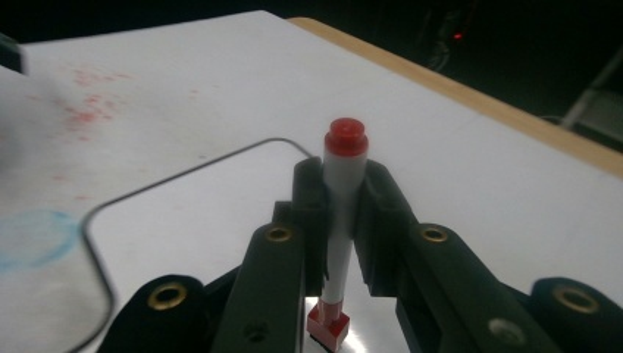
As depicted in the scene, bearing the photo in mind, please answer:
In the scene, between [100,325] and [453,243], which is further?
[100,325]

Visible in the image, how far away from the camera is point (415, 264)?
0.067m

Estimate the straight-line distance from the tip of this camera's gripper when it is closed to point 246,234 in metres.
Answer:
0.100

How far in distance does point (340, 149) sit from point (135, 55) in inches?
15.12

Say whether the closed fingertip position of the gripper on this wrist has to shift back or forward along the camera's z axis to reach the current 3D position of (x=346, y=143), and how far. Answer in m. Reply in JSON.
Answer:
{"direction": "back", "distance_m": 0.032}

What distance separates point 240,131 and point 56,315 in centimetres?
17.6

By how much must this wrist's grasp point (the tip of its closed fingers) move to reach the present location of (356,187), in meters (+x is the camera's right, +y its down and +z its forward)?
(0.004, -0.003, -0.024)

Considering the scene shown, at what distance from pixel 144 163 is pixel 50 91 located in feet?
0.496

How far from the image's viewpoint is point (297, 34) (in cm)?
47.0

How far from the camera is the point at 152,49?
1.269 feet

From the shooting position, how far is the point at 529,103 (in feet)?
4.763

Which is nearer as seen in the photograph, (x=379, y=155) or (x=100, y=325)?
(x=100, y=325)

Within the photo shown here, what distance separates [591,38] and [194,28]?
147.6cm

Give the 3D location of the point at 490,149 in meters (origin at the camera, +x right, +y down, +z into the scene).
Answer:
(0.168, -0.025, 0.299)

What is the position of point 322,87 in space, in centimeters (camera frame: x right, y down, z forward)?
(1.3, -9.9, 35.6)

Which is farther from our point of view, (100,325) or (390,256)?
(100,325)

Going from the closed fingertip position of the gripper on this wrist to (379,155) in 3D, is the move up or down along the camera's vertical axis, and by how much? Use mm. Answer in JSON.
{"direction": "up", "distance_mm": 25}

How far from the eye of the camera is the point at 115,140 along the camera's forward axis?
0.835 feet

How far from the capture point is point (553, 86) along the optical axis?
1352mm

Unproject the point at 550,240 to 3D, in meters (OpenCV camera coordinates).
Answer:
(0.167, 0.045, 0.222)

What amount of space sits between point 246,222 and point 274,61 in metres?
0.260

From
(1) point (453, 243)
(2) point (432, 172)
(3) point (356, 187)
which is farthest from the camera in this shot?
(2) point (432, 172)

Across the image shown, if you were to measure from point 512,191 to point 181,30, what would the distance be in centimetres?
44.5

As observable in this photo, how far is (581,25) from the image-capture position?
122.8 cm

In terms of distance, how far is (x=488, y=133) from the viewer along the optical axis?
320 mm

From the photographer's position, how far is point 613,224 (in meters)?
0.240

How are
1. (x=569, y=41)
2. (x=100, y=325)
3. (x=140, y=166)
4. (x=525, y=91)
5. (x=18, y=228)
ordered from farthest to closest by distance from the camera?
(x=525, y=91) → (x=569, y=41) → (x=140, y=166) → (x=18, y=228) → (x=100, y=325)
